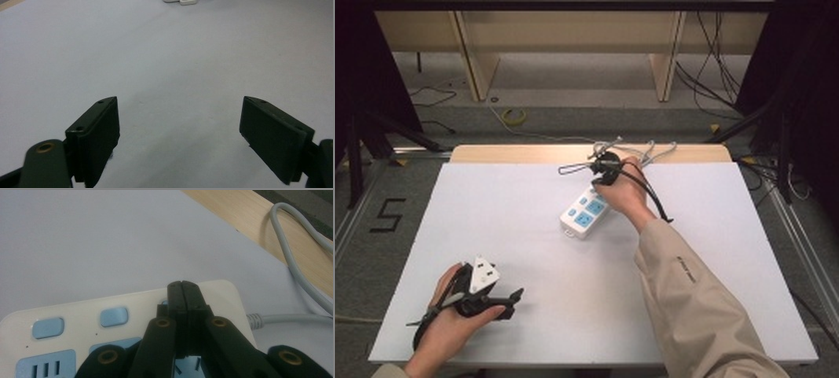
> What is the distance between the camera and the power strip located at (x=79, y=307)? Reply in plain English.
4.6 inches from the camera.
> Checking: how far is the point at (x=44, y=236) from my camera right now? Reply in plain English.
6.7 inches, roughly.
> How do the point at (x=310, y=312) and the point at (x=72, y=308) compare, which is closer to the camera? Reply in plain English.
the point at (x=72, y=308)
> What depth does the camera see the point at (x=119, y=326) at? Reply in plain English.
4.5 inches from the camera.
